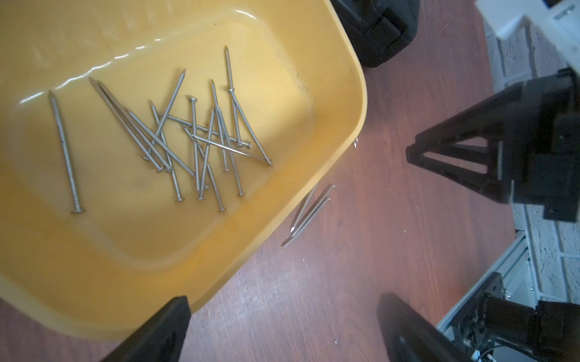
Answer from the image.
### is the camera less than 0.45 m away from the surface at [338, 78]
yes

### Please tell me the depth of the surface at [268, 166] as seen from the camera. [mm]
201

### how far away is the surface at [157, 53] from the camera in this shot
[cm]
16.1

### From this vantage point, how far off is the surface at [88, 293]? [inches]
4.1

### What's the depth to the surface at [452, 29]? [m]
0.406

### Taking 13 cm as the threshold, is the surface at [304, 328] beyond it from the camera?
yes

